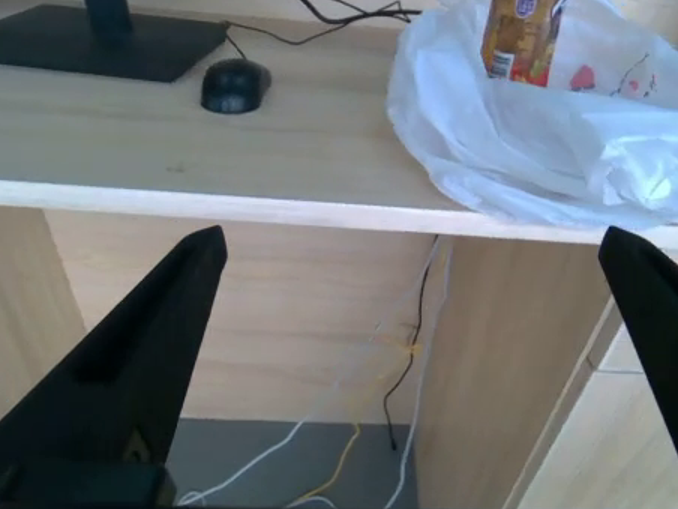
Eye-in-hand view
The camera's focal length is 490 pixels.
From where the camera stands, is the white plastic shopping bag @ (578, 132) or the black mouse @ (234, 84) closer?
The white plastic shopping bag
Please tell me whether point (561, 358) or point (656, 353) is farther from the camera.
Point (561, 358)
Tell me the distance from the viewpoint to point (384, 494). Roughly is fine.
1.11 meters
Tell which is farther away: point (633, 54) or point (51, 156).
Point (633, 54)
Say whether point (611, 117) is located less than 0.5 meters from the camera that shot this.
Yes
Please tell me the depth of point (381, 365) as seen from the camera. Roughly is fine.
1.10 meters
